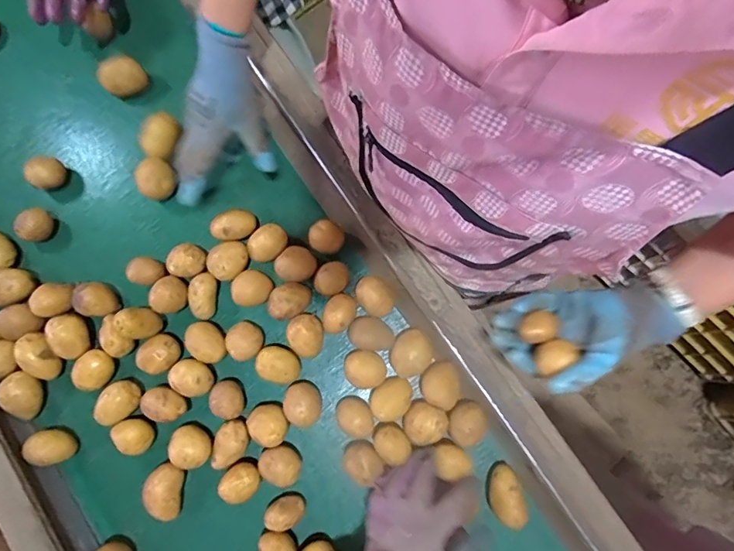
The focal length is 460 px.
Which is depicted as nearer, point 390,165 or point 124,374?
point 390,165

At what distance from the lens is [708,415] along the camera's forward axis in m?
1.684

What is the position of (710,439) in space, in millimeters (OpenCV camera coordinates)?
(1195, 571, 1657)

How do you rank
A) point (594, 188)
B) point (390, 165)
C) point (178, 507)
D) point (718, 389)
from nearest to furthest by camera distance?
point (594, 188), point (390, 165), point (178, 507), point (718, 389)

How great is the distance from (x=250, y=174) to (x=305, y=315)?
0.205 metres

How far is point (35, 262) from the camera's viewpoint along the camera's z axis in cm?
61.2

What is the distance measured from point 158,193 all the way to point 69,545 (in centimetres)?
43.8

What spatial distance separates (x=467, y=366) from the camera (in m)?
0.552

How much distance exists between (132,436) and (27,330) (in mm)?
198

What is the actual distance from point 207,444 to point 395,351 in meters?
0.254

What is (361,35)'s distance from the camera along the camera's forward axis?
11.37 inches

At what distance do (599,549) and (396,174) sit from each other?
48.0 centimetres

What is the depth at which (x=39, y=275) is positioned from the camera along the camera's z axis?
0.611 metres

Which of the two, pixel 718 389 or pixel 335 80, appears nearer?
pixel 335 80

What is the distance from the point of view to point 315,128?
1.948 feet

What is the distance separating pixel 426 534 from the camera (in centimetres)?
48.0

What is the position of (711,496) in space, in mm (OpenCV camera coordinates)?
(1200, 772, 1660)

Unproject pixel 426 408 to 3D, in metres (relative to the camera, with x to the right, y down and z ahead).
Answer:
(0.070, 0.159, 0.551)

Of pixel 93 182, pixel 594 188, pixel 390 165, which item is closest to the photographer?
pixel 594 188

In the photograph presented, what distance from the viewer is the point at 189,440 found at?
54.6cm

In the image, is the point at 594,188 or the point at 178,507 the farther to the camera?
the point at 178,507

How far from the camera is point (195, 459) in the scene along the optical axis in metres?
0.543

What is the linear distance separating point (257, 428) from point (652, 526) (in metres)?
0.772
